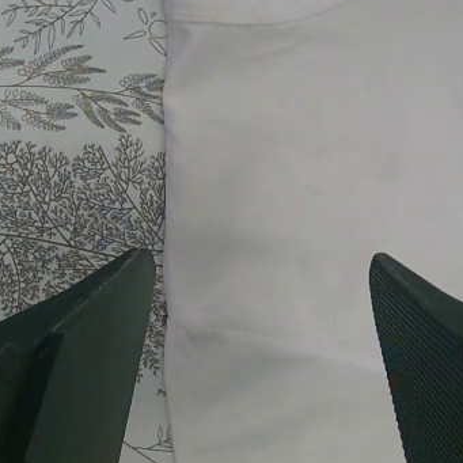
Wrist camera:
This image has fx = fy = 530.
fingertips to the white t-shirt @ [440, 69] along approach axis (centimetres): 11
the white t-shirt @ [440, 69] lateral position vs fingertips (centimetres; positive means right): 8
